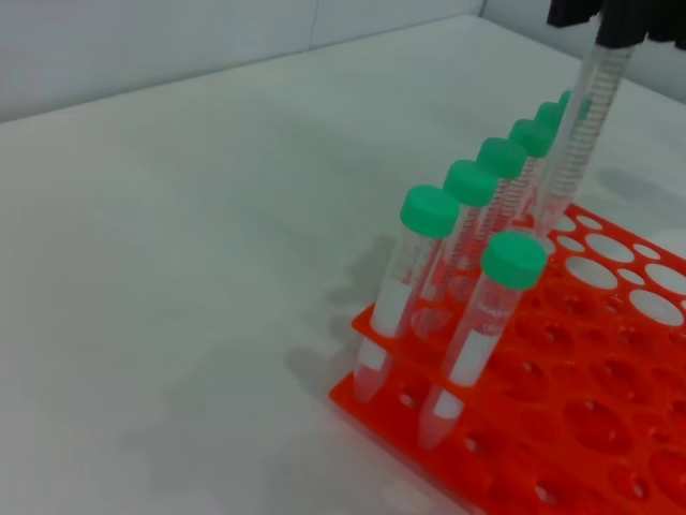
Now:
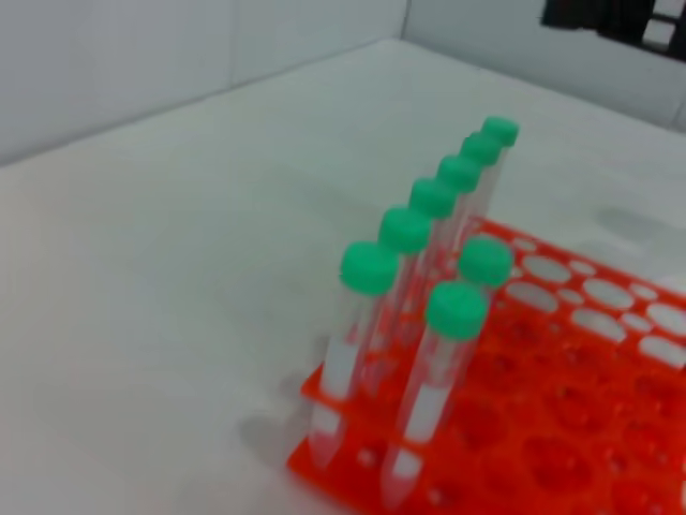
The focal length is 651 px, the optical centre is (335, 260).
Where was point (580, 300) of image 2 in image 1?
[640, 282]
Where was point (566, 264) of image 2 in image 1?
[630, 246]
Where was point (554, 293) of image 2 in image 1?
[614, 272]
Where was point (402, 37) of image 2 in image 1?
[481, 14]
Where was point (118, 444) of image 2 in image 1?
[177, 357]
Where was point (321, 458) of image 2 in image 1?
[363, 393]
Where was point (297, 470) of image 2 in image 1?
[339, 402]
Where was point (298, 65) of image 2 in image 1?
[377, 31]
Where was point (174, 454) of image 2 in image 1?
[226, 373]
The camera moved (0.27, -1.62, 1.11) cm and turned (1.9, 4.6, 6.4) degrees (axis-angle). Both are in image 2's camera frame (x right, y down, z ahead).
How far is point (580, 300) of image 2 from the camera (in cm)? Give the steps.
Same point in image 1: (640, 282)
Lens distortion: small
Without the rotation = (640, 282) rotated by (-1.9, -4.6, -6.4) degrees = (580, 272)
Disparity in y = 272 - 300 = -28 px
Pixels from centre = 272 - 260 = 12 px
Depth = (focal length × move down - pixels from centre × move ahead) / disparity = (651 × (-1.62) - 12 × 1.11) / (-28) = (-1054.62 - 13.32) / (-28) = -1067.94 / (-28) = 38.1 cm
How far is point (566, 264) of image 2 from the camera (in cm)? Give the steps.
Same point in image 1: (630, 246)
Lens distortion: small
Without the rotation = (630, 246) rotated by (-1.9, -4.6, -6.4) degrees = (567, 239)
Disparity in y = 239 - 264 = -25 px
Pixels from centre = 239 - 260 = -21 px
Depth = (focal length × move down - pixels from centre × move ahead) / disparity = (651 × (-1.62) - (-21) × 1.11) / (-25) = (-1054.62 - (-23.31)) / (-25) = -1031.31 / (-25) = 41.3 cm
